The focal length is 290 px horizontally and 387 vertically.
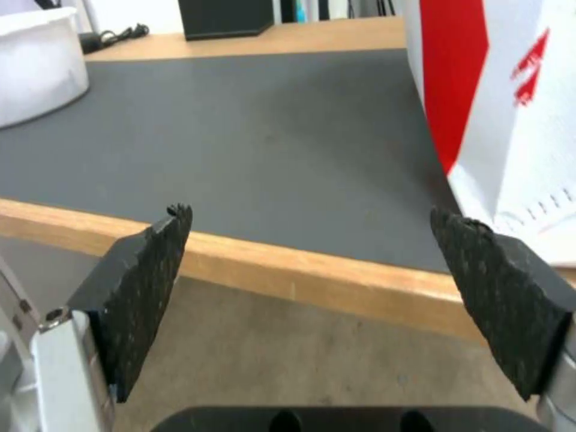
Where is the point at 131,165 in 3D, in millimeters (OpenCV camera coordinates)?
(-170, -40, 312)

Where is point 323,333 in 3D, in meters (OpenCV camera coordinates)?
(0.127, 0.328, 1.077)

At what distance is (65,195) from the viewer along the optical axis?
290 millimetres

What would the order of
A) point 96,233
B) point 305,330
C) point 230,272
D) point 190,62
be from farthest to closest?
1. point 305,330
2. point 190,62
3. point 96,233
4. point 230,272

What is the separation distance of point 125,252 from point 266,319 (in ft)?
3.61

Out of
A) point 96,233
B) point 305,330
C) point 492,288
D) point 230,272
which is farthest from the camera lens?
point 305,330

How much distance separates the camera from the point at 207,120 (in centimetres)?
37.0

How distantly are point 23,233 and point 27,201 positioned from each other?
0.081 feet

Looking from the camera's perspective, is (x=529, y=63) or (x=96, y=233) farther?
(x=96, y=233)

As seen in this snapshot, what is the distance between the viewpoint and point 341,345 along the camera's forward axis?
103.6 cm

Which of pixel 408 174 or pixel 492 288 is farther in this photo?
pixel 408 174

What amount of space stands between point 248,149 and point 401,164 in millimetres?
151

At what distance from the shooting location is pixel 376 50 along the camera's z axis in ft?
1.62

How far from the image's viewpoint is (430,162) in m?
0.25

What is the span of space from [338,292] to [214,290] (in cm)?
117.2

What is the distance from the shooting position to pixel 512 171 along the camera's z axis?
0.511 ft

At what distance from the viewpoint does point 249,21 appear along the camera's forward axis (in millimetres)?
686

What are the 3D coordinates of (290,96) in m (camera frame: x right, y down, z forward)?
(0.002, -0.119, 0.391)

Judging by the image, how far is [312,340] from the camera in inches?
41.89

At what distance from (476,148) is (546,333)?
113 millimetres

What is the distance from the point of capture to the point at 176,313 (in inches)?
47.96

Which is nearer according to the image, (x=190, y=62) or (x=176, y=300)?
(x=190, y=62)

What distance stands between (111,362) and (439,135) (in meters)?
0.20
